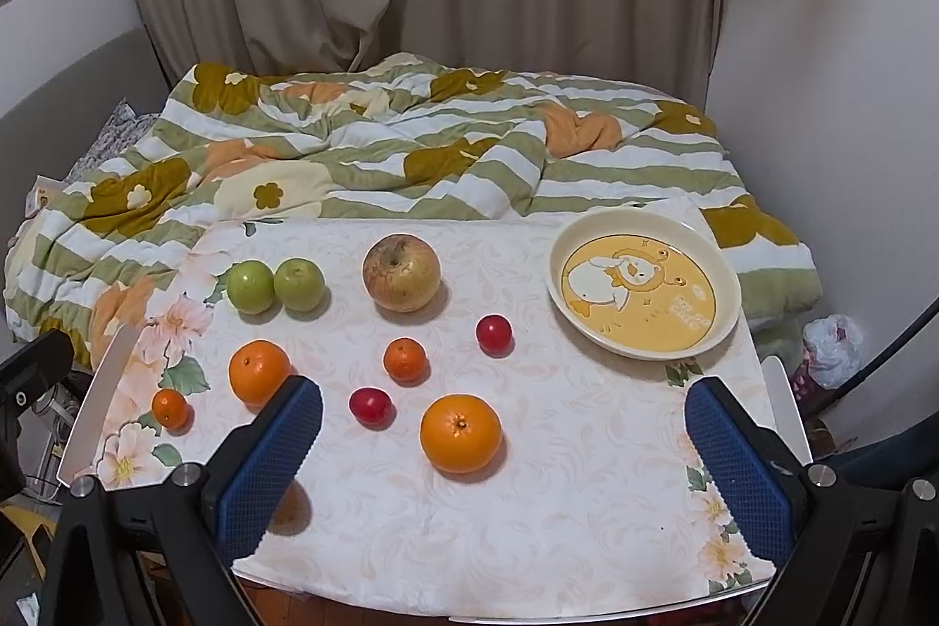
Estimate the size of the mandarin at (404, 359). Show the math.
Real size ≈ 4.2 cm
Opposite edges: (395, 340), (417, 385)
Size in the image = √((417 − 395)² + (385 − 340)²) = 50 px
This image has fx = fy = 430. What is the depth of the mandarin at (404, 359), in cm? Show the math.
Depth = focal length × real size / size in the image = 430 × 4.2 / 50 = 36.1 cm
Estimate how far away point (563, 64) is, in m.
1.435
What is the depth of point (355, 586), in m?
0.222
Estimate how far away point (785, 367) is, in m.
0.675
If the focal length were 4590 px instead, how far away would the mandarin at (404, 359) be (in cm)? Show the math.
Depth = focal length × real size / size in the image = 4590 × 4.2 / 50 = 385.6 cm
